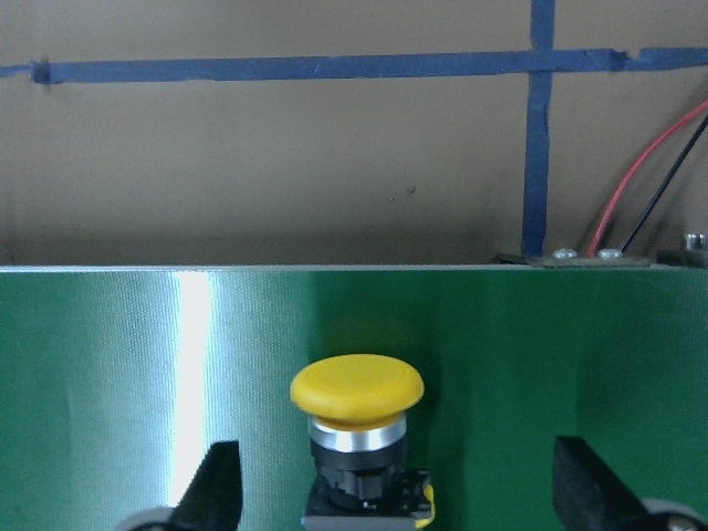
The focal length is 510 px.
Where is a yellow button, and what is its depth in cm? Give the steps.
Position in the image: (352, 387)
Opposite edges: (290, 389), (423, 389)
Span in pixels = 423 - 290 = 133 px
Physical span ≈ 4.2 cm
Distance = focal length * physical span / span in pixels = 510 * 4.2 / 133 = 16.1 cm
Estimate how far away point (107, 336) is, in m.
0.184
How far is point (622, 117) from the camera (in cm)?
22.7
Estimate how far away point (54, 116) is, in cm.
25.3
